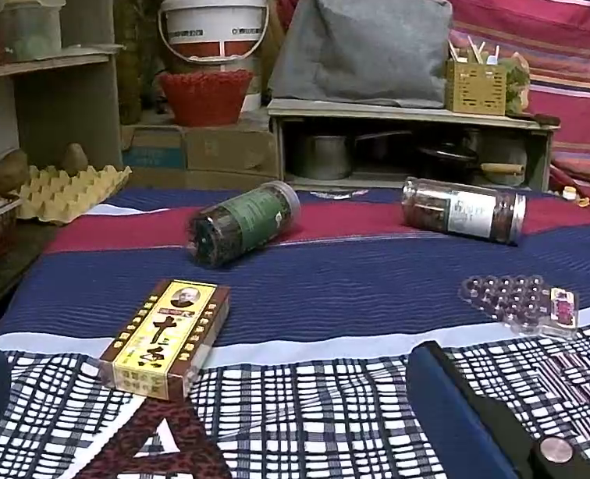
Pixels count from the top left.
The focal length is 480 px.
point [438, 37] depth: 112.4 cm
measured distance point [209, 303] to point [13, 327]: 16.1 cm
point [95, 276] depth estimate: 43.0 cm
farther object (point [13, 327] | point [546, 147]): point [546, 147]
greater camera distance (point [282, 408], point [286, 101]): point [286, 101]
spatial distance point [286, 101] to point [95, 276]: 92.2 cm
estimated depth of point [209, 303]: 36.0 cm
